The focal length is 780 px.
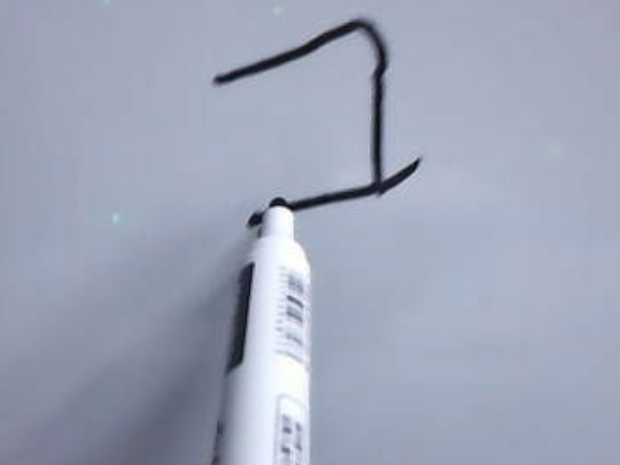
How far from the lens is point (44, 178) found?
0.687 ft

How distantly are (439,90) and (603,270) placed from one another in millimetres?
54

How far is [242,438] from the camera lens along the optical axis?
121 mm

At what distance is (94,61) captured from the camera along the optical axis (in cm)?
19.5

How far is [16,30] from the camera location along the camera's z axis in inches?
7.81

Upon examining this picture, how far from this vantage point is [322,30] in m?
0.175

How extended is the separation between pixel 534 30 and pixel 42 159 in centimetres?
12.7

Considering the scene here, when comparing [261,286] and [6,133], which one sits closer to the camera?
[261,286]

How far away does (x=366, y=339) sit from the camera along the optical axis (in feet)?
0.640

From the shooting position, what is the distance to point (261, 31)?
179mm

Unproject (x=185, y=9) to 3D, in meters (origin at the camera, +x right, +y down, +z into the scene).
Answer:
(-0.029, -0.051, 0.183)

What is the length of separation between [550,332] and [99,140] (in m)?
0.120

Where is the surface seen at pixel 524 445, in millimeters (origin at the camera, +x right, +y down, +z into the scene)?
(52, 52, 190)

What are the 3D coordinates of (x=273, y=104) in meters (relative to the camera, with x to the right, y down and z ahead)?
(-0.008, -0.030, 0.184)

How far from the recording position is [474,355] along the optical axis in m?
0.187

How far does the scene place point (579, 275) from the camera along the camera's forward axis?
174mm

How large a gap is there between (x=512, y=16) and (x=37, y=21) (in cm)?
11.4

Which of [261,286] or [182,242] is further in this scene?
[182,242]

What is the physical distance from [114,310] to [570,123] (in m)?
0.126

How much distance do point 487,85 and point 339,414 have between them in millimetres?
91
